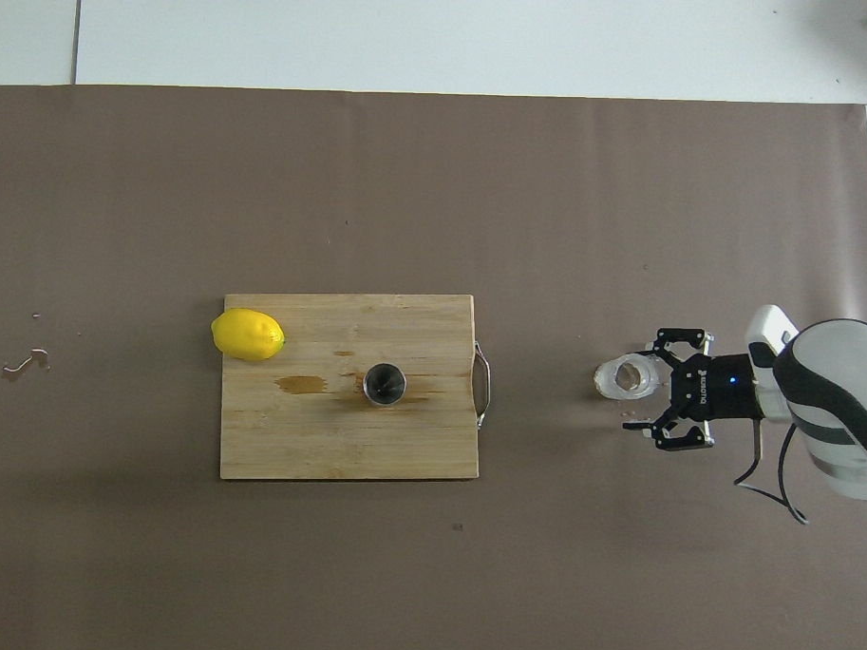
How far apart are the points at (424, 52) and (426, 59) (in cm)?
1.1
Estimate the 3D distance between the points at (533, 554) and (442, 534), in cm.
12.1
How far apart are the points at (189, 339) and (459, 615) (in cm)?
50.6
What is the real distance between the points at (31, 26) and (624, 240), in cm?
89.9
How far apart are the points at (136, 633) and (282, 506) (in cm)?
24.0
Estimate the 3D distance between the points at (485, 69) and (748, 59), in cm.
38.6
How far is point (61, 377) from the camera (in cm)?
86.1
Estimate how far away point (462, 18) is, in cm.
95.9
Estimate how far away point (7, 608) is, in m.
0.817
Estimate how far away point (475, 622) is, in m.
0.829
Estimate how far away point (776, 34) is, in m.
0.954
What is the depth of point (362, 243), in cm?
89.7
